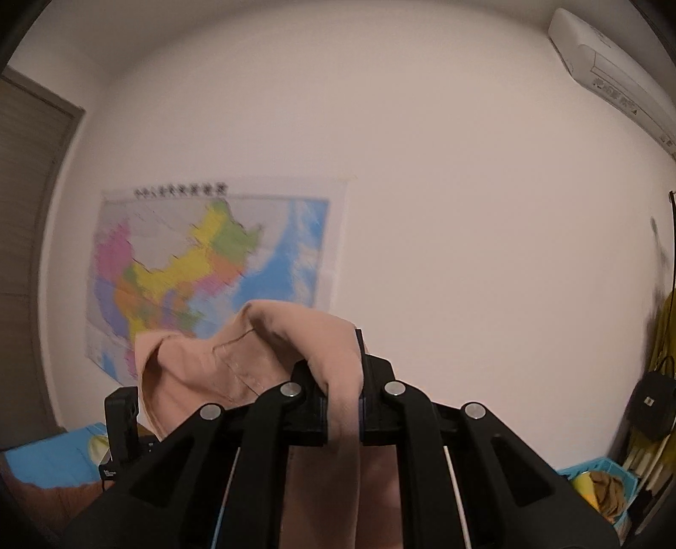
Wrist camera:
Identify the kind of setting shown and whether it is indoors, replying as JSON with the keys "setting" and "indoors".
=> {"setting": "room", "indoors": true}
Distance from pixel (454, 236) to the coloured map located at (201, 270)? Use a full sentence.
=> The segment joining the coloured map located at (201, 270) and pixel (454, 236) has a length of 537 mm.
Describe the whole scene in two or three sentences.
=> A pink piece of fabric hangs over the dark gripper in a room with pale walls. Behind it, a colourful map is fixed to the wall, with a brown door to the left and a white air conditioner high on the right. A blue basket holding a few items sits at the lower right.
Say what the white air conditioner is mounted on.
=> On the wall
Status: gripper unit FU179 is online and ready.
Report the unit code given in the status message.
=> The unit code is FU179.
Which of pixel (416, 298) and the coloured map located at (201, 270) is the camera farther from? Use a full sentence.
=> Between pixel (416, 298) and the coloured map located at (201, 270), the greater distance from the camera belongs to the coloured map located at (201, 270).
